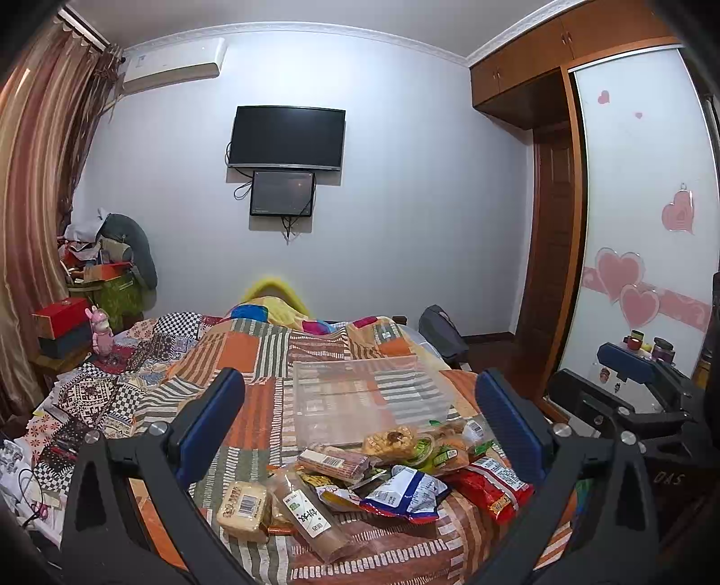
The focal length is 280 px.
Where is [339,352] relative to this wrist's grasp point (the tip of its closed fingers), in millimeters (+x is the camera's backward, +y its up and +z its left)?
(-713, -156, 68)

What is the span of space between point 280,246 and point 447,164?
4.464ft

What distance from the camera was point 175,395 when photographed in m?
0.506

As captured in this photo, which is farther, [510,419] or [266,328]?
[266,328]

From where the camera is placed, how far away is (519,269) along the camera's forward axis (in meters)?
2.228

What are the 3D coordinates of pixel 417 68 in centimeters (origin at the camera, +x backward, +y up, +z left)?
(-161.3, 175.1, -44.2)

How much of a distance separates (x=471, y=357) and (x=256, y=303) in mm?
1683

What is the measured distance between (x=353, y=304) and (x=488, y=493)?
1.712m

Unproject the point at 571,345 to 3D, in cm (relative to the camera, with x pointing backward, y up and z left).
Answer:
(-108.6, -27.6, -107.1)

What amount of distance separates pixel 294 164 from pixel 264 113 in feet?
1.396

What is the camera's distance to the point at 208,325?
1.096m

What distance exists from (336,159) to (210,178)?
84.1 cm

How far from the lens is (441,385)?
551 mm

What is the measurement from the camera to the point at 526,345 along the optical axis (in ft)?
6.910

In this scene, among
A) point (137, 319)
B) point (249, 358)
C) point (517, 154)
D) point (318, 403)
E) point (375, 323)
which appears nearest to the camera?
point (318, 403)

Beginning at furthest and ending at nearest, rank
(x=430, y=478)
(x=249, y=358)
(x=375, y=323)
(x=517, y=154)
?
1. (x=517, y=154)
2. (x=375, y=323)
3. (x=249, y=358)
4. (x=430, y=478)

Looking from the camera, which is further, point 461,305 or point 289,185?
point 461,305

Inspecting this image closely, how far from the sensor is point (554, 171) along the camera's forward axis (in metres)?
1.733

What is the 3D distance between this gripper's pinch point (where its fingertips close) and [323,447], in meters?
0.278

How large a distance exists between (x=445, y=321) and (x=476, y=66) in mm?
2159

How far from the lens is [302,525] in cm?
20.6

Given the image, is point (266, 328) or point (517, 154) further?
point (517, 154)

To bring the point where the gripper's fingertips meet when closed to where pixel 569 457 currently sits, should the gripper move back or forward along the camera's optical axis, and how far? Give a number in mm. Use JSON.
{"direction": "back", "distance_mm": 79}

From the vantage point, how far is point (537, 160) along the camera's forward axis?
1.896m

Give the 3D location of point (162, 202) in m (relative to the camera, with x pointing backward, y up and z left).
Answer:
(-1.439, 0.599, 1.337)

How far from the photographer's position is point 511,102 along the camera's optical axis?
4.934ft

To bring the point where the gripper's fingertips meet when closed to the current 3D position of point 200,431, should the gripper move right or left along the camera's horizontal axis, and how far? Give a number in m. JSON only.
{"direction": "left", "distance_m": 0.054}
